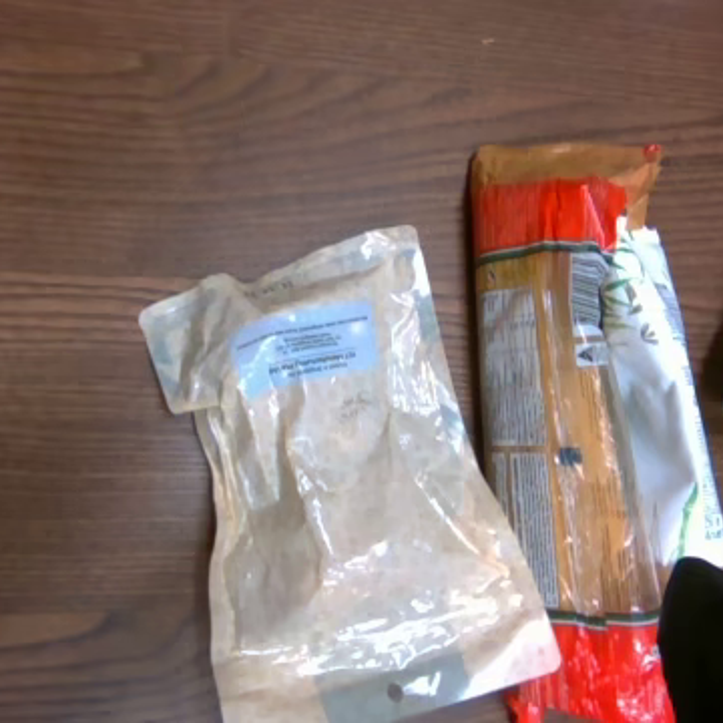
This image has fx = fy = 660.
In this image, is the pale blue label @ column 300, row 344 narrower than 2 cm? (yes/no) No.
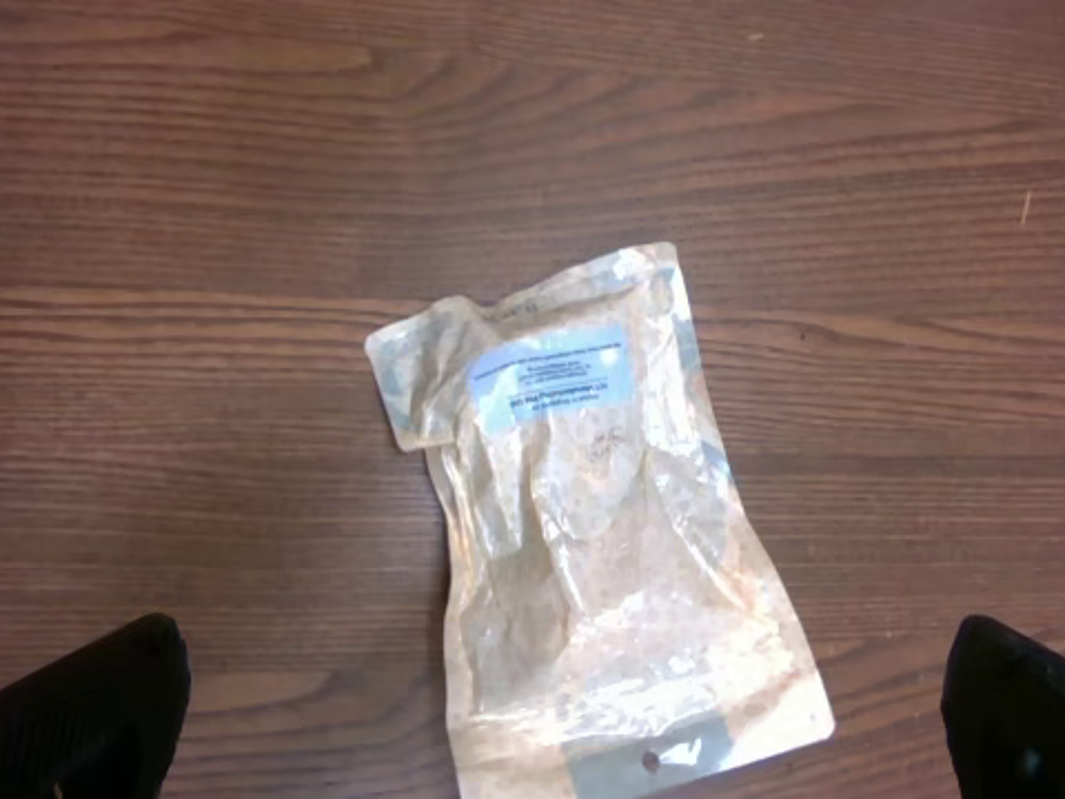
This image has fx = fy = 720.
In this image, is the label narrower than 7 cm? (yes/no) Yes.
